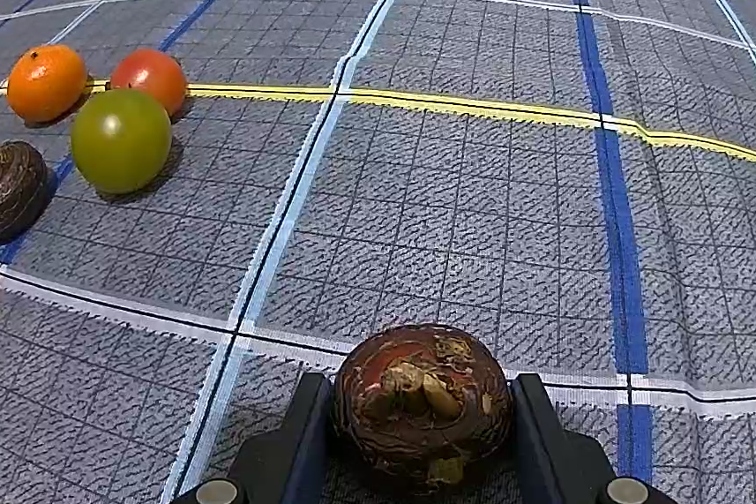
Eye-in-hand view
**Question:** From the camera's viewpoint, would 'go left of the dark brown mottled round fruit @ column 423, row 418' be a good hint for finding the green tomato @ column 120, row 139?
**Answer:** Yes.

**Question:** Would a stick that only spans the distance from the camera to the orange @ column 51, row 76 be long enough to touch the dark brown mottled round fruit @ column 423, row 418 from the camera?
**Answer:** Yes.

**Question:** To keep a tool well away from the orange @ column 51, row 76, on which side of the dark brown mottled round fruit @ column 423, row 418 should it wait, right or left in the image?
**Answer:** Right.

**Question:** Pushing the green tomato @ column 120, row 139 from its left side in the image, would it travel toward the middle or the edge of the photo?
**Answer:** The middle.

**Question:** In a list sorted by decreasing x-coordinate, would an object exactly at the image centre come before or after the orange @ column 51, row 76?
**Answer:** Before.

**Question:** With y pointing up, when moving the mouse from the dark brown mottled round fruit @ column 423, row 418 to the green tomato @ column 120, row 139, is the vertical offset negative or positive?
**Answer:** Positive.

